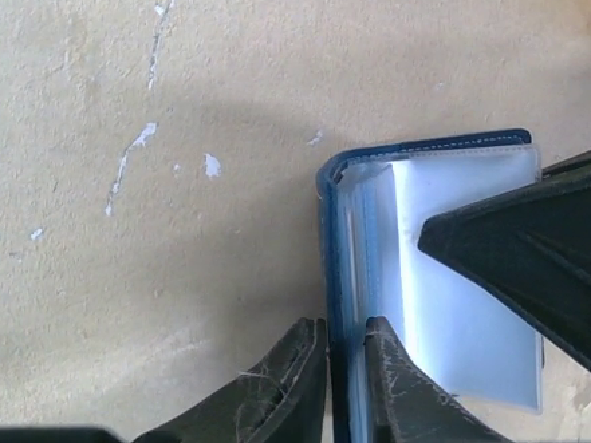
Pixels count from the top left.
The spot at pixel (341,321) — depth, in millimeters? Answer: 140
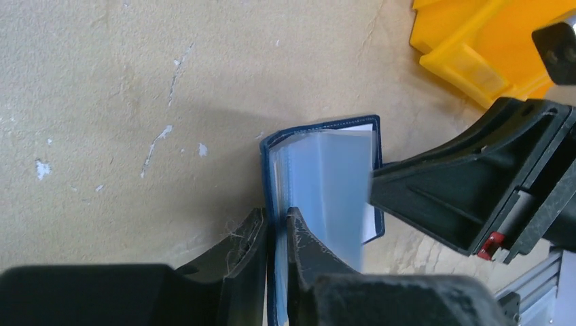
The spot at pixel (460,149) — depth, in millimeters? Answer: 190
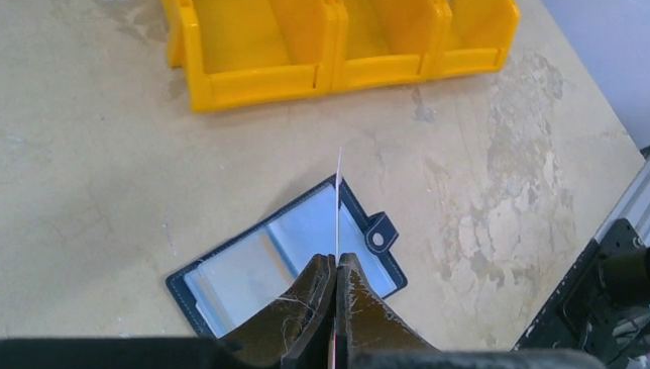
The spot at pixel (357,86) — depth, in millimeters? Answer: 395
